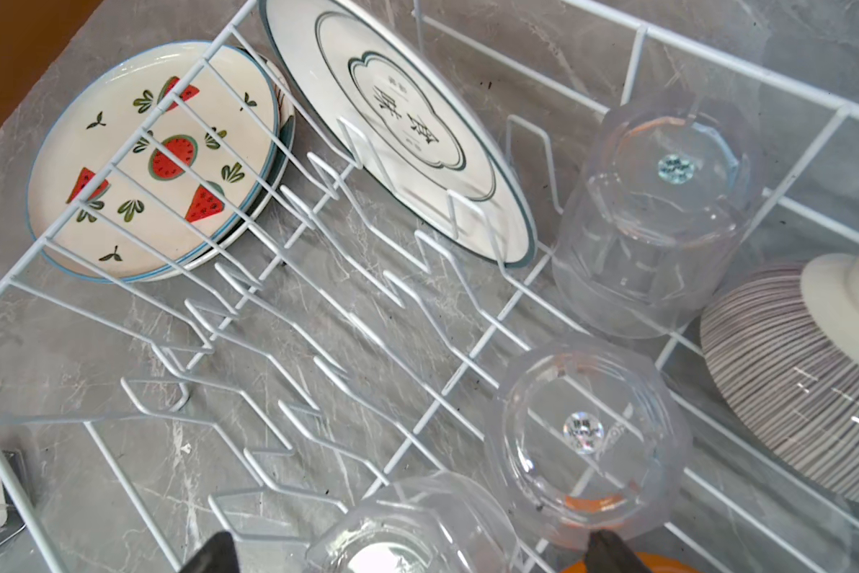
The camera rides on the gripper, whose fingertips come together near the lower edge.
**Question:** Teleop question: on the wrist feed, do I drive up or down to aim at the white plate at [367, 83]?
**Answer:** up

**Question:** remaining end effector advance to the dish rack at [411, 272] (m)?
**Answer:** 0.234 m

**Question:** Left or right: where is the white plate at [367, 83] relative to the jaws?
**Answer:** left

**Question:** I need the approach-axis distance from the fingertips to the white plate at [367, 83]. I need it in m.
**Answer:** 0.207 m

**Question:** Is the gripper's aim off the dish rack by no more than 0.028 m? Write 1 for yes and 0 for no.
**Answer:** 0

